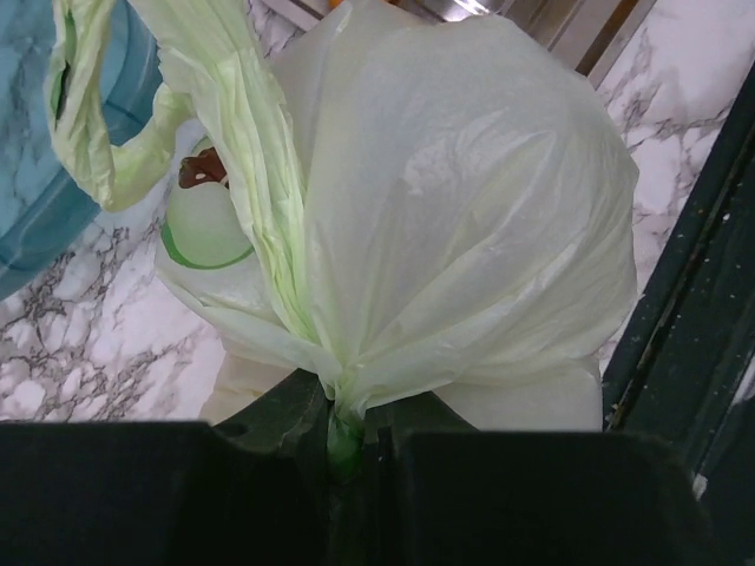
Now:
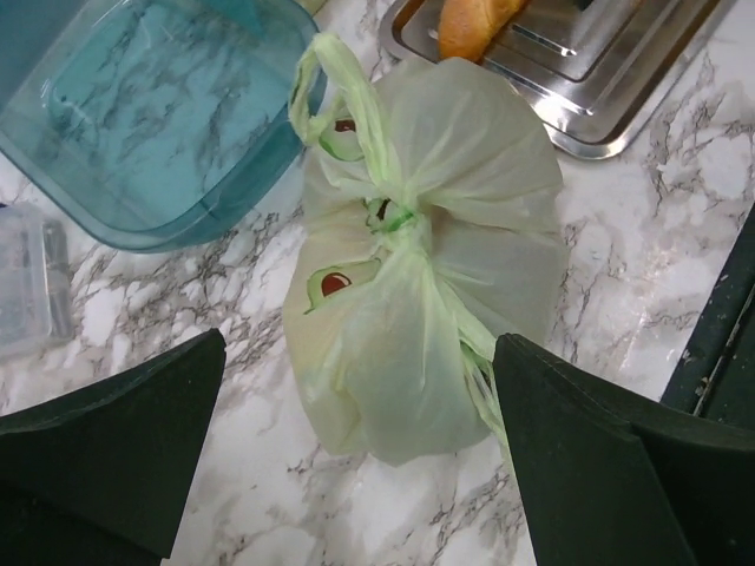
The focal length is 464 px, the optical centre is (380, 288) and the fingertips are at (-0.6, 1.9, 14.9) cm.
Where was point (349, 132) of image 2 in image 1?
[211, 187]
